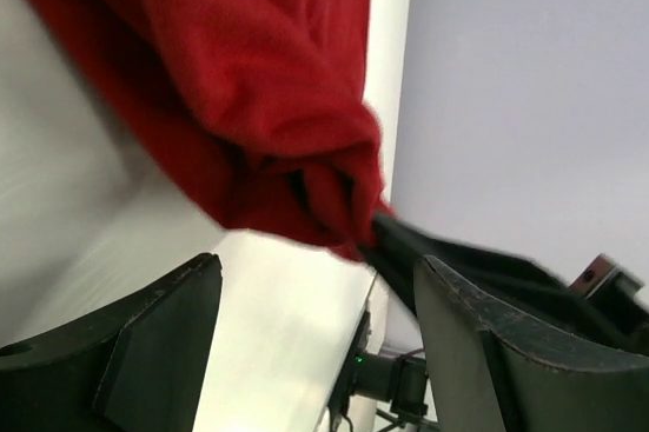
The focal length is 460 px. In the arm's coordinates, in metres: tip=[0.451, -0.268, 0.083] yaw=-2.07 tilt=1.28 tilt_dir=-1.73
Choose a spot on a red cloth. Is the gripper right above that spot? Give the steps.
Red cloth: pixel (160, 30)
Going straight down, the gripper lands at: (139, 223)
Gap right in the image ≈ -0.007 m (as if seen from straight overhead; perspective puts the point's pixel right of the landing spot)
Gap up in the image ≈ 0.070 m
Image right, in the arm's axes = (cos(yaw), sin(yaw)) = (cos(-2.07), sin(-2.07)) = (-0.479, -0.878)
Image up, in the arm's axes = (-sin(yaw), cos(yaw)) = (0.878, -0.479)
Move = gap right · image right + gap up · image up = -0.007 · (-0.479, -0.878) + 0.070 · (0.878, -0.479) = (0.065, -0.027) m
Target = tip + move = (0.451, -0.268) + (0.065, -0.027) = (0.516, -0.295) m
Length of the move = √(0.065² + (-0.027)²) = 0.070 m
Lined up (within 0.02 m)? 0.070 ≥ 0.02, so no
